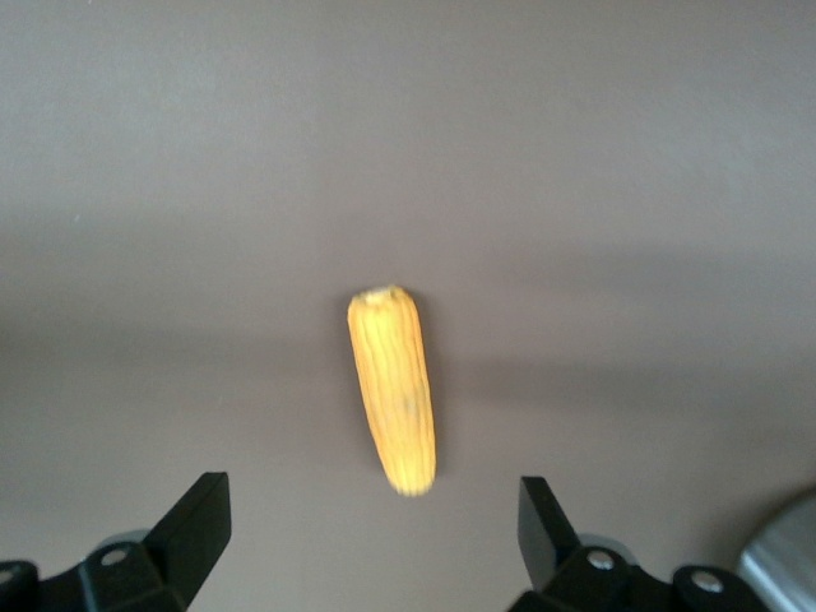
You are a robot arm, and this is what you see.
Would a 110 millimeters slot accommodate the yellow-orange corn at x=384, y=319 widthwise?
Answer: yes
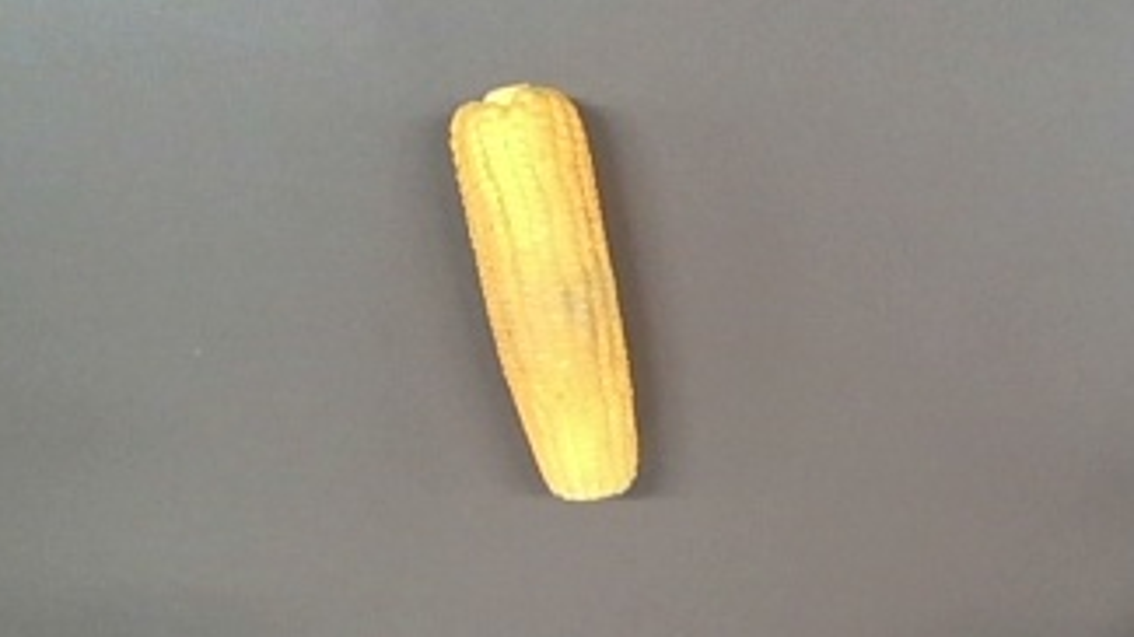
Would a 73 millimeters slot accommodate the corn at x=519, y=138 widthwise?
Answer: yes
